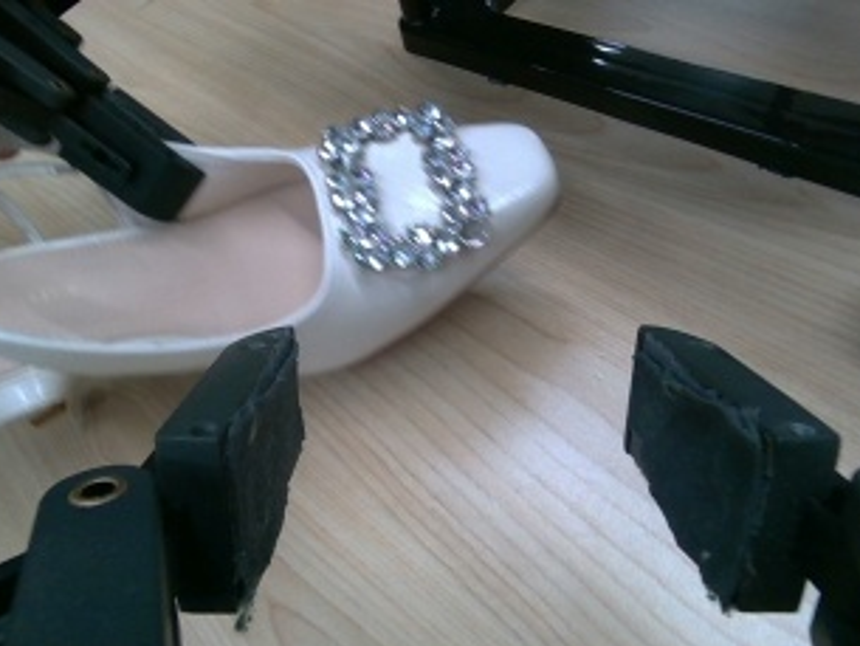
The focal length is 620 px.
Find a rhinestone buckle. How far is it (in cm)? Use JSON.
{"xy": [415, 246], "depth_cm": 17.0}
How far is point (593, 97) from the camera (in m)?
0.260
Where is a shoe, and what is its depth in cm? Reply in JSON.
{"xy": [125, 303], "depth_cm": 18.9}
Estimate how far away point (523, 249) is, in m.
0.237
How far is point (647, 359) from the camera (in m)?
0.092
